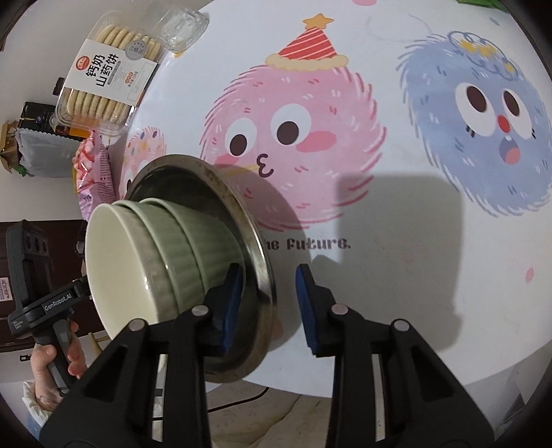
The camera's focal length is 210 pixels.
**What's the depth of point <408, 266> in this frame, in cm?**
11.5 centimetres, roughly.

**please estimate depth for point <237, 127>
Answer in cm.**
17.7 centimetres or so.

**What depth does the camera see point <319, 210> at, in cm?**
Maybe 14.4 centimetres.

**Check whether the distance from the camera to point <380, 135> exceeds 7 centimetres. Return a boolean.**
True

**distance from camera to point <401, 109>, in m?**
Maybe 0.112 metres.

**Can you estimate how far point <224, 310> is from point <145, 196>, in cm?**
14.3 centimetres or so.

